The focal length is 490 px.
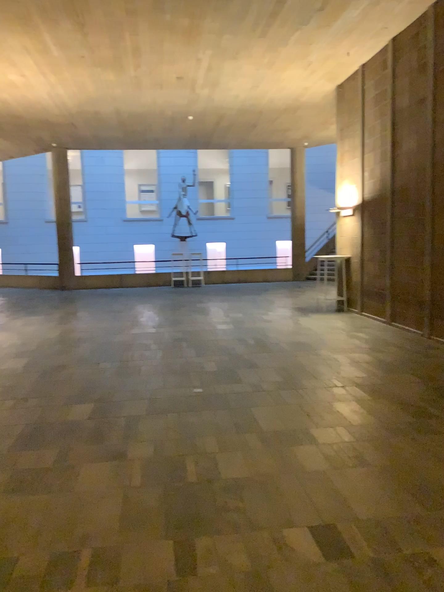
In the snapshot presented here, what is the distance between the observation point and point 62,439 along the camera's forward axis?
3855mm

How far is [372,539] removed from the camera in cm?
252

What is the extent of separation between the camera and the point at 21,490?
309cm

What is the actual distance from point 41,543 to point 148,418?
1748 mm

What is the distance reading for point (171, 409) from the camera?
176 inches

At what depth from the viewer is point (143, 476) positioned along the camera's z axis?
322cm

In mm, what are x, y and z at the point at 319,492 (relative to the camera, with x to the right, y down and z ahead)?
(596, 1234, 2980)

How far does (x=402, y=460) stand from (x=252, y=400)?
163 cm

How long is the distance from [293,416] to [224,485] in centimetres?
134

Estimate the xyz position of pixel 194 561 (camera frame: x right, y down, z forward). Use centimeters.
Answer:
(-13, 132, 238)

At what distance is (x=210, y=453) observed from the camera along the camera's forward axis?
3566 millimetres

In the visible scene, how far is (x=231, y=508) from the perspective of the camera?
2.82 meters

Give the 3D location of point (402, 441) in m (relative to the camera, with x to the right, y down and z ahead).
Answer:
(1.37, 1.15, 3.70)

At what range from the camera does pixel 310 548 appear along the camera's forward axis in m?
2.46

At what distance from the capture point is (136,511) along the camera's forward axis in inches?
111
